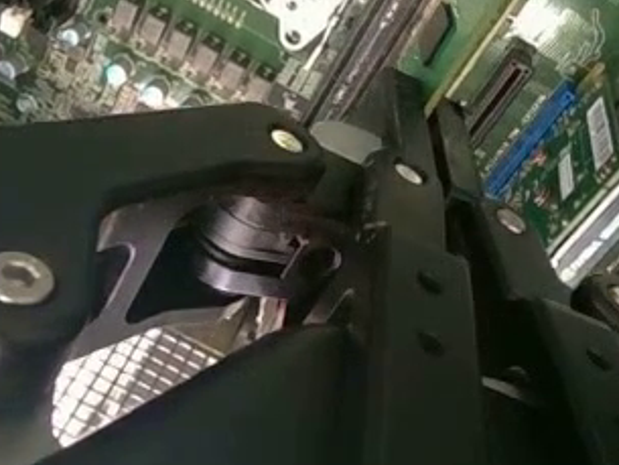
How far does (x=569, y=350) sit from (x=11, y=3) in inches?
9.43

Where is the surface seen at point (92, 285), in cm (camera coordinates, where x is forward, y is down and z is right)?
(7.9, 0.5, -2.1)

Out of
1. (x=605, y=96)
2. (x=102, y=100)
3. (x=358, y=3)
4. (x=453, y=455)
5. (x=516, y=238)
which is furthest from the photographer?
(x=102, y=100)

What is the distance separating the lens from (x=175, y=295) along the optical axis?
109mm

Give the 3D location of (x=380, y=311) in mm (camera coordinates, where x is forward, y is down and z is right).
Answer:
(88, 8, 8)

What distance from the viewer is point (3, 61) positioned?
0.29m

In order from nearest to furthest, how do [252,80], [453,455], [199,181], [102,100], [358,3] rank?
[453,455] < [199,181] < [358,3] < [252,80] < [102,100]

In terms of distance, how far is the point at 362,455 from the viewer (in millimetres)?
70

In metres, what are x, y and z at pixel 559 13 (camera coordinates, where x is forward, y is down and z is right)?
(0.243, -0.068, 0.078)

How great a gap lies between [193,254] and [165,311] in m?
0.01

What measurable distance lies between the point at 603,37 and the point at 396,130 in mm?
136

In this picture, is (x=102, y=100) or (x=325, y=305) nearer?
(x=325, y=305)

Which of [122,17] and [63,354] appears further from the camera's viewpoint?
[122,17]

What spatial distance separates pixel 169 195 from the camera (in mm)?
98

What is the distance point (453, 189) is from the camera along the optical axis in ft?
0.46

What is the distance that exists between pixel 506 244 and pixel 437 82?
47 mm

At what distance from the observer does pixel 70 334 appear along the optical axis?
2.92 inches

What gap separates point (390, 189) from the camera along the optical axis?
0.399ft

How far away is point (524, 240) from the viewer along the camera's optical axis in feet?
0.43

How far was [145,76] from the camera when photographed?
0.956 feet
